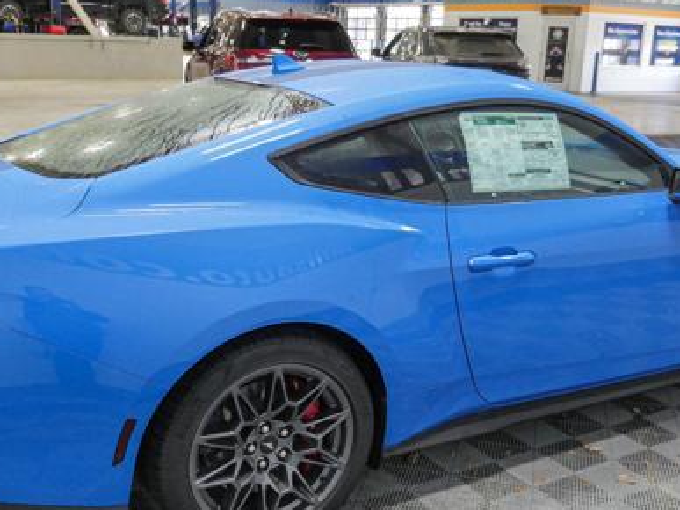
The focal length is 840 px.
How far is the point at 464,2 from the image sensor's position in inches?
1042

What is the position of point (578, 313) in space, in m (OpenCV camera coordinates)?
(0.78, 0.19, 2.72)

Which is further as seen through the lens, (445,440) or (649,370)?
(649,370)

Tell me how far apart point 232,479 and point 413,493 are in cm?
74

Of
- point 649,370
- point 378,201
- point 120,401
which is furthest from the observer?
point 649,370

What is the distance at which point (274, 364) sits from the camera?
2181mm

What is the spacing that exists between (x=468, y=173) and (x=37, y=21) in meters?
20.9

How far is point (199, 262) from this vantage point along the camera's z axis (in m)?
2.06

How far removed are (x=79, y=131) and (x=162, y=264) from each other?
1075 millimetres

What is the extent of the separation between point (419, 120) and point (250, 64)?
8.05m

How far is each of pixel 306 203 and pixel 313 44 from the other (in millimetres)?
8777

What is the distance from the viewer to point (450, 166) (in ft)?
8.34

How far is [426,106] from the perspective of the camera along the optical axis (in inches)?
100

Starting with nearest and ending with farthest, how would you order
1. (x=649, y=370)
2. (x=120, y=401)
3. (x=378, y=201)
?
(x=120, y=401) < (x=378, y=201) < (x=649, y=370)

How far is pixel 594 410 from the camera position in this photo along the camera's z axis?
339 cm

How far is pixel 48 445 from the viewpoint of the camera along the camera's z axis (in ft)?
6.44

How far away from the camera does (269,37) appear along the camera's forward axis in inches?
415

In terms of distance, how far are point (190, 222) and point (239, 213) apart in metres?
0.14

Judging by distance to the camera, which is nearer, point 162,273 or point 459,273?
point 162,273

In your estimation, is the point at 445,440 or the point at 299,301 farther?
the point at 445,440

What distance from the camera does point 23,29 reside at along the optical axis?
20.9m

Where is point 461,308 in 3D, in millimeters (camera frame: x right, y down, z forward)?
(355, 158, 2452)

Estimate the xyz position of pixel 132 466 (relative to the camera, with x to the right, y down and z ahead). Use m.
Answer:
(-0.52, 0.53, 2.07)
